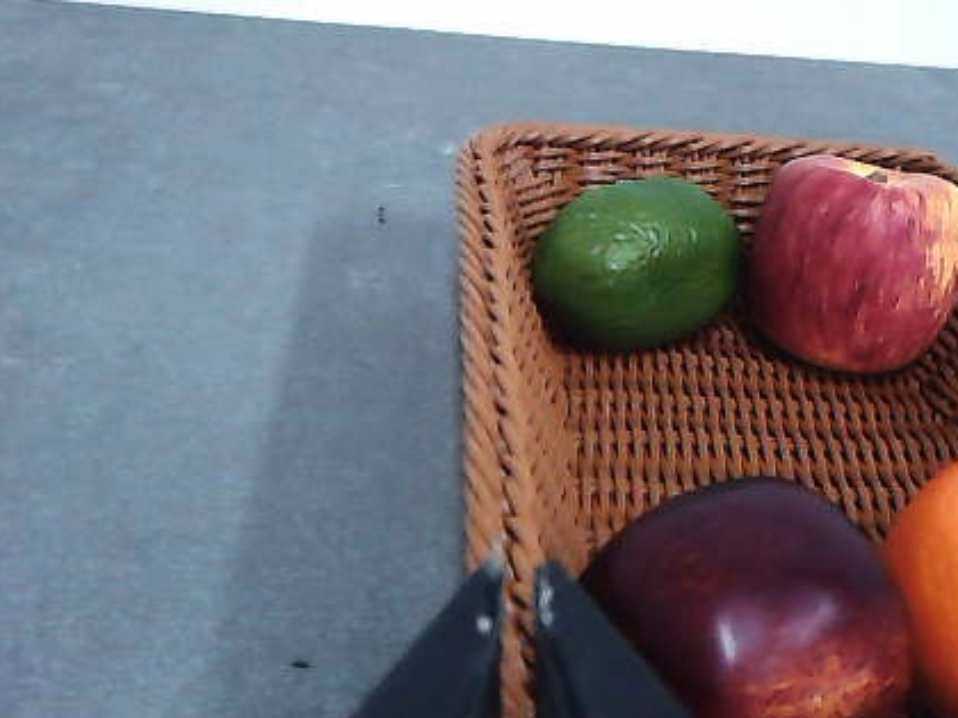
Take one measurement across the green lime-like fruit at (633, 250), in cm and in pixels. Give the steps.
Real size ≈ 5.7 cm
Edges: (623, 180), (649, 347)
Size in pixels = √((649 − 623)² + (347 − 180)²) = 169 px
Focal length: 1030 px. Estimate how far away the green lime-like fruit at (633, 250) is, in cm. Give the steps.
Depth = focal length × real size ÷ size in pixels = 1030 × 5.7 ÷ 169 = 34.7 cm
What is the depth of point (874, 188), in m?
0.33
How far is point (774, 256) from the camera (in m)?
0.35
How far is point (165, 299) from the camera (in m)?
0.39
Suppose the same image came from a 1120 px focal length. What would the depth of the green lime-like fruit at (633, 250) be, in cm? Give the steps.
Depth = focal length × real size ÷ size in pixels = 1120 × 5.7 ÷ 169 = 37.8 cm
